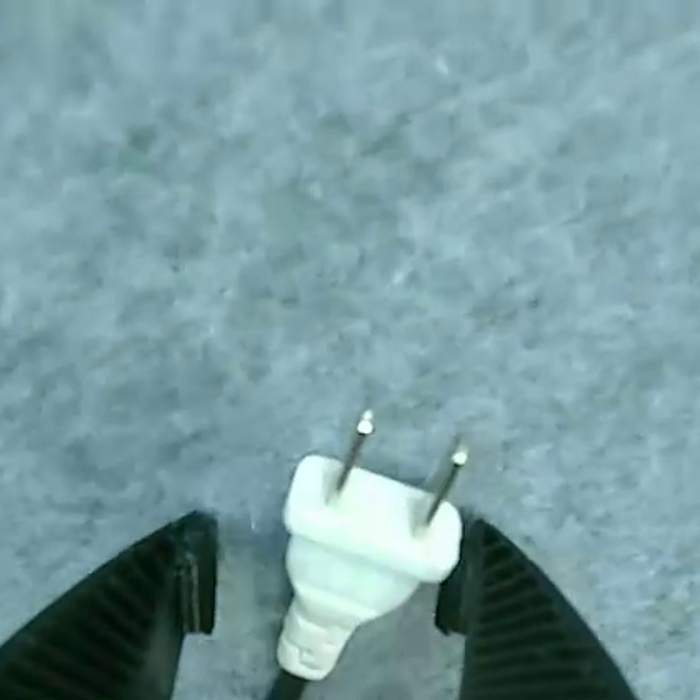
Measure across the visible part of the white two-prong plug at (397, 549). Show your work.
True size ≈ 2.4 cm
Endpoints: (291, 543), (457, 553)
Size in the image = √((457 - 291)² + (553 - 543)²) = 166 px
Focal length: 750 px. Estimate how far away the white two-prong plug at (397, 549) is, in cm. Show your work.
Depth = focal length × true size / size in the image = 750 × 2.4 / 166 = 10.8 cm
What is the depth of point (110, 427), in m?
0.104
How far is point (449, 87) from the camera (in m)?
0.083
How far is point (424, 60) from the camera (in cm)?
8.2
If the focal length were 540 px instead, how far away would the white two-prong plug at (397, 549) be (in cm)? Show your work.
Depth = focal length × true size / size in the image = 540 × 2.4 / 166 = 7.8 cm
